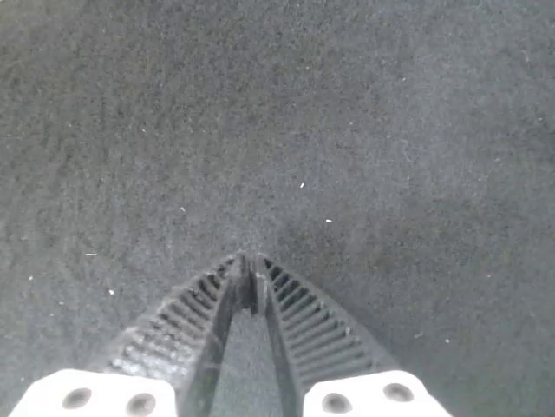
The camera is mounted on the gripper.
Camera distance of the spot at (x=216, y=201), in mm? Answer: approximately 151 mm
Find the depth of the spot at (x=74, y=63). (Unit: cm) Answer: approximately 15.8 cm
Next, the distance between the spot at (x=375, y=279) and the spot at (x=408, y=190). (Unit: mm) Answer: approximately 36 mm
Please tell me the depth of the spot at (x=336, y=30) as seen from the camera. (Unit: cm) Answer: approximately 15.7 cm
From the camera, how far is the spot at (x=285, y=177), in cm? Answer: approximately 15.2 cm
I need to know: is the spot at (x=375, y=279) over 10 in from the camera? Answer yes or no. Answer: no
